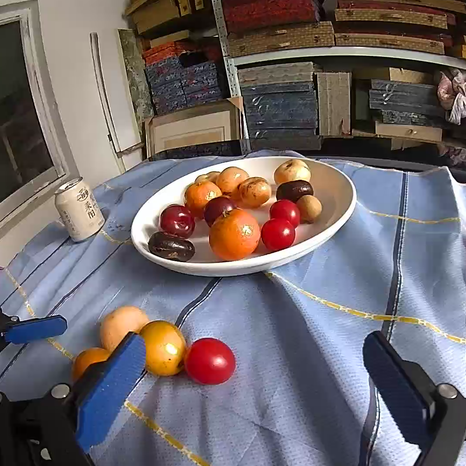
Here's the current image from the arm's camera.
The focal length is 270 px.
| the red fruit at pixel (210, 362) width, estimated (cm) | 3.3 |
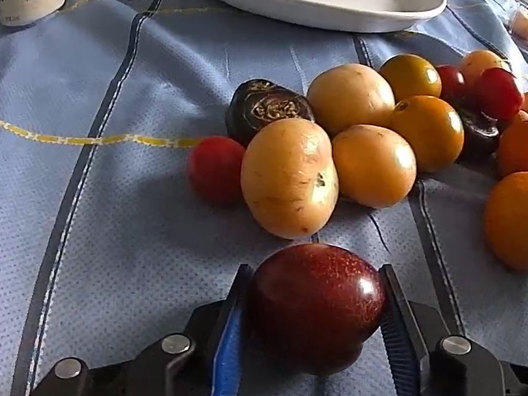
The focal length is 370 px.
| the dark red plum at pixel (318, 303) width, estimated (cm) | 3.7 |
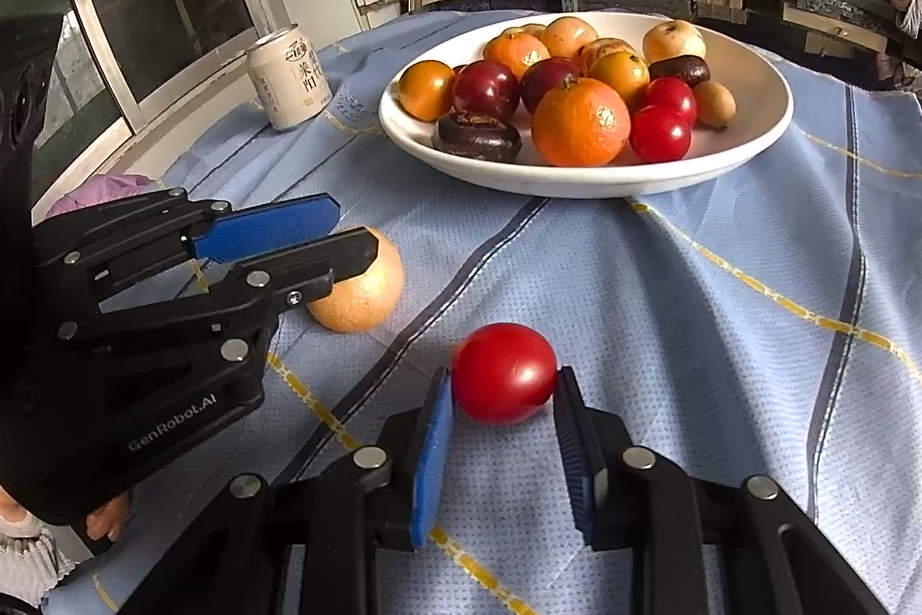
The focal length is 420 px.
| the small red round tomato at pixel (506, 374) width, estimated (cm) | 3.1 |
